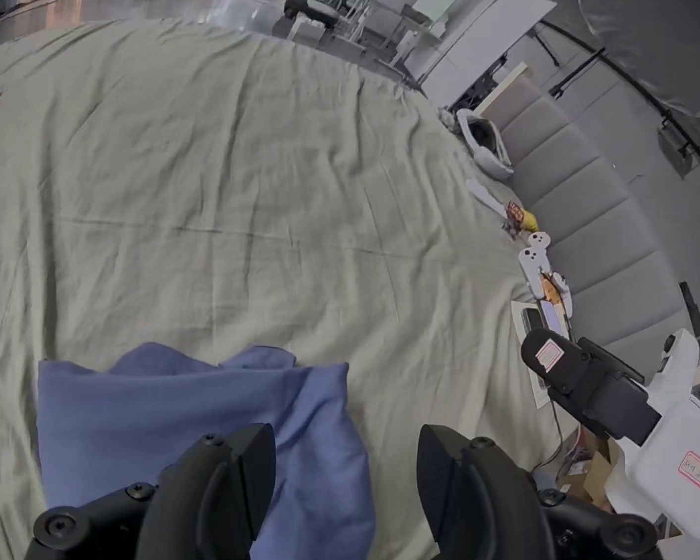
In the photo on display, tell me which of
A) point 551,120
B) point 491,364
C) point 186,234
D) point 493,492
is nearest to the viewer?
point 493,492

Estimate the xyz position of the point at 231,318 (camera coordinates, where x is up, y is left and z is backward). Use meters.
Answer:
(-0.029, 0.095, -0.209)

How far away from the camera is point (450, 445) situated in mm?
84

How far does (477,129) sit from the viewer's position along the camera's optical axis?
846 millimetres

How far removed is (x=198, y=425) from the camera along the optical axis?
154mm

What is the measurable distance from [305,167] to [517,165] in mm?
818

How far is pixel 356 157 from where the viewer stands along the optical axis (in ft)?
1.360

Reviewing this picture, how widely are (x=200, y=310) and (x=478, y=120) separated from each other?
1.019m

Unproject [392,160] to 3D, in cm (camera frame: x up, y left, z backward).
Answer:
(21.2, -7.4, -46.8)

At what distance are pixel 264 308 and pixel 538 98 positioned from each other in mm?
1098

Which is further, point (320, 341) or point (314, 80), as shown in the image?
point (314, 80)

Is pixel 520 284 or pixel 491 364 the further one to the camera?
pixel 520 284

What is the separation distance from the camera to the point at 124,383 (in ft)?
0.459

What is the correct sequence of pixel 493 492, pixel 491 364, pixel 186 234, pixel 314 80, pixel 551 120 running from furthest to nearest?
pixel 551 120
pixel 314 80
pixel 491 364
pixel 186 234
pixel 493 492

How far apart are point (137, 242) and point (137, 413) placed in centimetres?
13.9

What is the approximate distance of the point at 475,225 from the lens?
1.711 ft

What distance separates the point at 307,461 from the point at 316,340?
0.102 metres

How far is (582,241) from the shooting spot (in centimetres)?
60.9

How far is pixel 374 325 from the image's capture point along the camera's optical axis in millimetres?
280

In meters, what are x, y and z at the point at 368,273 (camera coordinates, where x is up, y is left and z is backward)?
(0.007, -0.020, -0.309)

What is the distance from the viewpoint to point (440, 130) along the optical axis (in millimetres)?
718

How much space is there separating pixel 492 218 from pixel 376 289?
45.0cm
